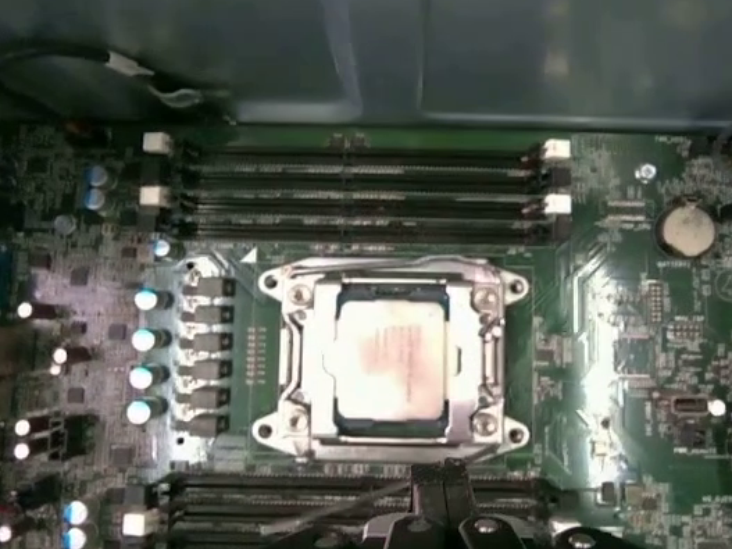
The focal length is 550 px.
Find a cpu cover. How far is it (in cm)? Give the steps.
Location: (488, 356)
Edge pixels: (279, 360), (502, 358)
Size in pixels = sqrt((502 - 279)^2 + (360 - 358)^2) = 223 px
True size ≈ 8.3 cm
Depth = focal length * true size / size in pixels = 550 * 8.3 / 223 = 20.5 cm
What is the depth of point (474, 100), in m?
0.20
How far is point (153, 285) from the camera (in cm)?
21.1
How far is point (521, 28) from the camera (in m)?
0.15
